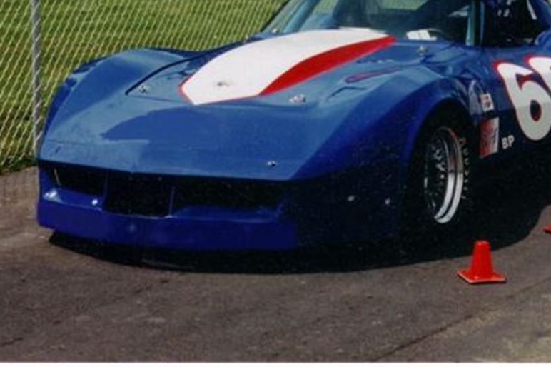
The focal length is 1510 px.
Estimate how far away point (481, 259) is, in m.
6.691
